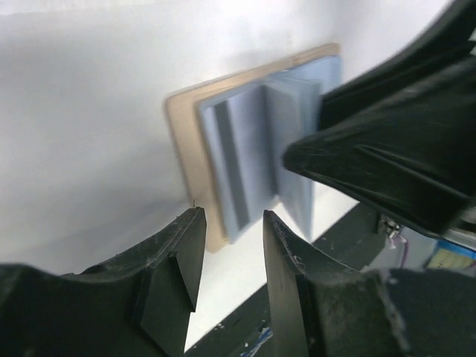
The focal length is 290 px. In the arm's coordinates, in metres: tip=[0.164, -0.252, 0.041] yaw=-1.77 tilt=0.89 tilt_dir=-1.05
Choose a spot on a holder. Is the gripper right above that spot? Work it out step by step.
Holder: pixel (182, 149)
Going straight down, the gripper lands at: (197, 194)
Gap right in the image ≈ -0.008 m
Gap up in the image ≈ 0.028 m
Image right, in the arm's axes = (cos(yaw), sin(yaw)) = (cos(-1.77), sin(-1.77)) = (-0.198, -0.980)
Image up, in the arm's axes = (-sin(yaw), cos(yaw)) = (0.980, -0.198)
Move = gap right * image right + gap up * image up = -0.008 * (-0.198, -0.980) + 0.028 * (0.980, -0.198) = (0.029, 0.002) m
Target = tip + move = (0.164, -0.252) + (0.029, 0.002) = (0.193, -0.250) m
Length of the move = sqrt(0.029^2 + 0.002^2) = 0.029 m
Lined up (within 0.02 m)? 0.029 >= 0.02, so no
